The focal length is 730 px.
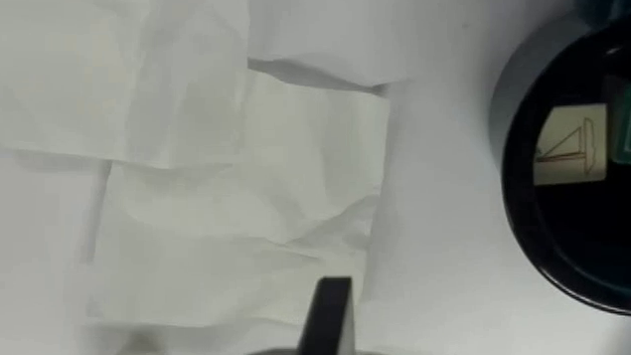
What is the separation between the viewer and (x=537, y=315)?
0.335 metres

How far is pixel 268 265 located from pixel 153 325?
6.4 cm

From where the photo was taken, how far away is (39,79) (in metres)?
0.331

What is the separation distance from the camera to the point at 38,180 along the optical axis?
1.133 ft

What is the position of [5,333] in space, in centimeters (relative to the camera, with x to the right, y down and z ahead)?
(-14.7, 7.5, 37.1)

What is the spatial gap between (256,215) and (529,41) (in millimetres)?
141

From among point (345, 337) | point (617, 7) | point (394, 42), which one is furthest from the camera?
point (394, 42)

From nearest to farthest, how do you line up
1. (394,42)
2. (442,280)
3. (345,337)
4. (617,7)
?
(345,337) → (617,7) → (394,42) → (442,280)

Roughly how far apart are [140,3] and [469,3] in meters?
0.135

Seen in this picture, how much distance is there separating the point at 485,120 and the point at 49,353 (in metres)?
0.237

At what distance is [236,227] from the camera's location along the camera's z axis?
1.100 ft

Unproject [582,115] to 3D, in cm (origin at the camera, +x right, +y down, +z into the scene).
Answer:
(9.8, -2.3, 25.8)

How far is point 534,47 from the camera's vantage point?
0.271 m

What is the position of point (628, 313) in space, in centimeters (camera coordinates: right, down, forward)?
(10.0, 4.4, 22.2)

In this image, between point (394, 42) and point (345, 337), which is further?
point (394, 42)

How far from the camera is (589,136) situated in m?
0.260

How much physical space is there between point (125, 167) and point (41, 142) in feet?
0.124

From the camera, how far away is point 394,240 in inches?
13.13

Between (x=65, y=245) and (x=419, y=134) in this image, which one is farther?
(x=65, y=245)

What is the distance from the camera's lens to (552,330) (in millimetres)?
337

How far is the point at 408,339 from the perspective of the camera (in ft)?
1.140

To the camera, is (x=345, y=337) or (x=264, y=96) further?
(x=264, y=96)

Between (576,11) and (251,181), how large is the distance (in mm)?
155
